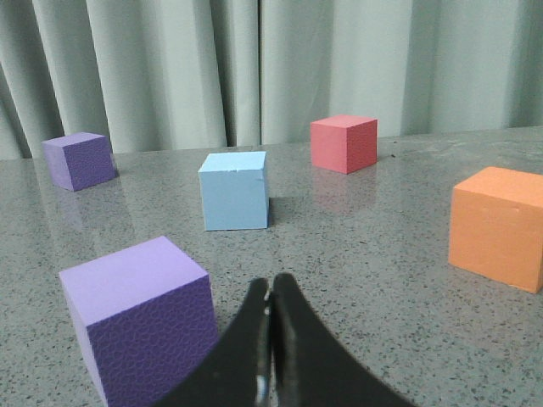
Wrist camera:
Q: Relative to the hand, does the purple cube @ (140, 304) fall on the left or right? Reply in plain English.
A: It's left for the purple cube @ (140, 304).
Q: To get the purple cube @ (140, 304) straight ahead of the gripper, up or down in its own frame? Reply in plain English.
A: Shift down.
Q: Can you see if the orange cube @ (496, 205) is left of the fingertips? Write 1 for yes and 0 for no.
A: 0
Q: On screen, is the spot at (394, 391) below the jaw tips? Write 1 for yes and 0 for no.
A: 1.
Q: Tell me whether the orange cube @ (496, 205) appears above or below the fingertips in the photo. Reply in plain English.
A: In the photo, the orange cube @ (496, 205) is above the fingertips.
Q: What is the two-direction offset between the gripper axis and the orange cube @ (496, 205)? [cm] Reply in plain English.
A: Shift 15 cm right and 3 cm down.
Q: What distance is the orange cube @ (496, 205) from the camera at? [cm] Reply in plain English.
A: Somewhere near 28 cm.
